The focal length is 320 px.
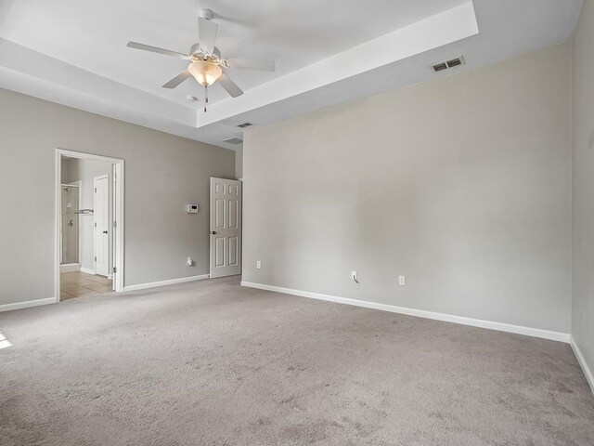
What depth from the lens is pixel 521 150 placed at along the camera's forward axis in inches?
127

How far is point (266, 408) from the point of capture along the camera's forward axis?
194 cm

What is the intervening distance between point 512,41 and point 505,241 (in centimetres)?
189

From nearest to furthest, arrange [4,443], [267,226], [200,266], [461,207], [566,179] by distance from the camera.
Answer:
[4,443] → [566,179] → [461,207] → [267,226] → [200,266]

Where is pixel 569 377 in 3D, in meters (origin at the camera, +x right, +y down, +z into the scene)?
(1.94, 1.10, 2.31)

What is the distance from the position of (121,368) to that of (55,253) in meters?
2.92

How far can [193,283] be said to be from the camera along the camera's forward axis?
5906 millimetres

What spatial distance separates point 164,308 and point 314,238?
2.24m

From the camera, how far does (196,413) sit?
188cm

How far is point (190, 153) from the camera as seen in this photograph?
20.6ft

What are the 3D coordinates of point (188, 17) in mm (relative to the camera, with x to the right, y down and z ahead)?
(-1016, -1932, 3041)

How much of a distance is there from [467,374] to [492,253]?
1496mm

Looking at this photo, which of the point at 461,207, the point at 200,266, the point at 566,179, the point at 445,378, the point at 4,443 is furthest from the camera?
the point at 200,266

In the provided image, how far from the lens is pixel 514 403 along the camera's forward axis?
199 centimetres

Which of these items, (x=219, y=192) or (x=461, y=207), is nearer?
(x=461, y=207)

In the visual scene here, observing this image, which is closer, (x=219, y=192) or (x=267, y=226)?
(x=267, y=226)

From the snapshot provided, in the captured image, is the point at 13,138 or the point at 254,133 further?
the point at 254,133

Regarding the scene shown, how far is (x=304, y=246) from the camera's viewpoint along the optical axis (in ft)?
16.2

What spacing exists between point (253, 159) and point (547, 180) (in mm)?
4089

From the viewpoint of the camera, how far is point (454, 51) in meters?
3.16

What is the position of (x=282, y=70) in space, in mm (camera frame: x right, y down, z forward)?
(-183, -1942, 4117)

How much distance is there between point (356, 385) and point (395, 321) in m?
1.60

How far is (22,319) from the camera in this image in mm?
3688
